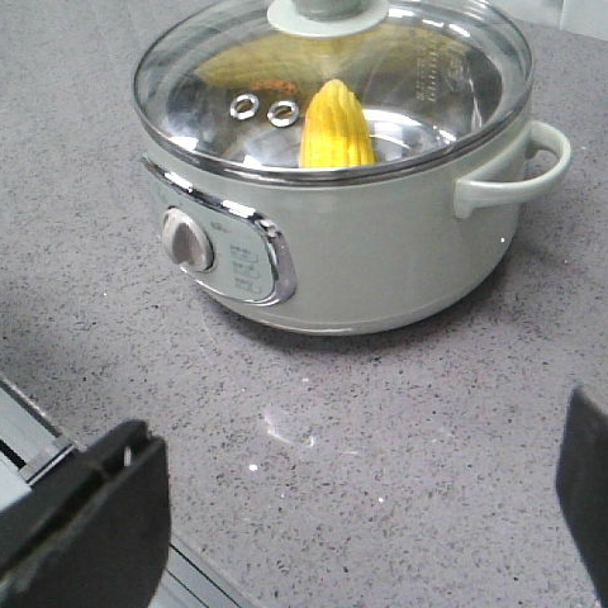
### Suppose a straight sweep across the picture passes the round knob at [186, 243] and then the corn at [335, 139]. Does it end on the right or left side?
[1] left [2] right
2

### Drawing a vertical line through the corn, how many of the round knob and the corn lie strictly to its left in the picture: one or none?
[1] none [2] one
2

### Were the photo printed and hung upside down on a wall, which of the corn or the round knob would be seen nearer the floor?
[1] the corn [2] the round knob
1

